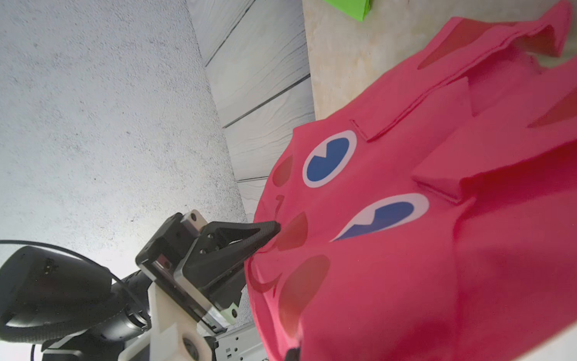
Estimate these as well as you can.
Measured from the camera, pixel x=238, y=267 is 0.210 m away.
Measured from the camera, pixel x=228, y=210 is 0.734 m away.
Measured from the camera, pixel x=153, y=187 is 0.656 m away.
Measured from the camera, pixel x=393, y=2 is 0.302 m away.
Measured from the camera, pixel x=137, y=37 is 0.581 m away.
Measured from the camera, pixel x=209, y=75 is 0.631 m away.
